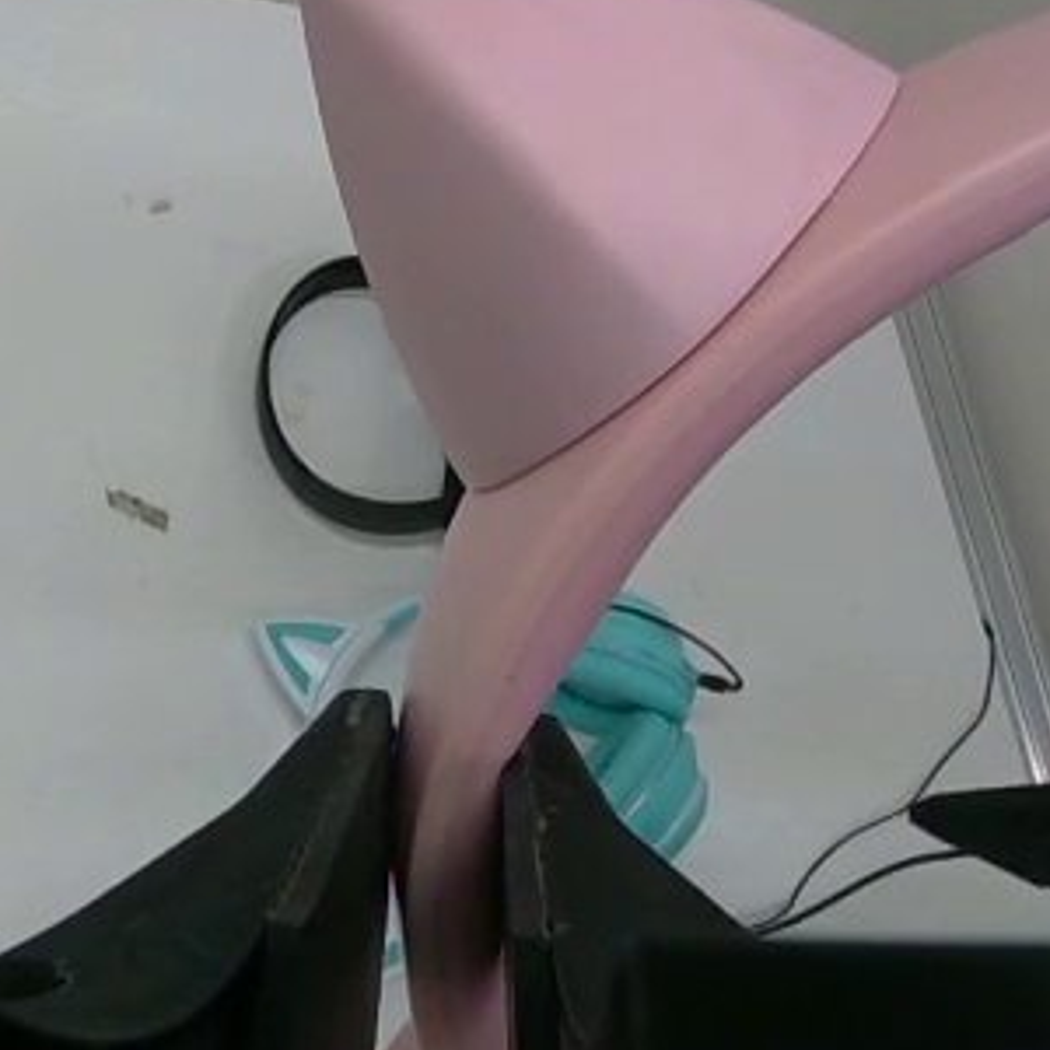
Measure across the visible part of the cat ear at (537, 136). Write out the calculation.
True span ≈ 4.1 cm
Endpoints: (356, 227), (781, 14)
Span in the image = √((781 - 356)² + (227 - 14)²) = 475 px
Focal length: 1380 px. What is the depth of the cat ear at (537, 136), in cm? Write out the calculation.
Depth = focal length × true span / span in the image = 1380 × 4.1 / 475 = 11.9 cm
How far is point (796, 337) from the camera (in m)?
0.106
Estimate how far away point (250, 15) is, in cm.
76.6
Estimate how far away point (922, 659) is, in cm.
86.7
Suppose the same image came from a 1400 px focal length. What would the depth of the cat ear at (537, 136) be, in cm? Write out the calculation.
Depth = focal length × true span / span in the image = 1400 × 4.1 / 475 = 12.1 cm
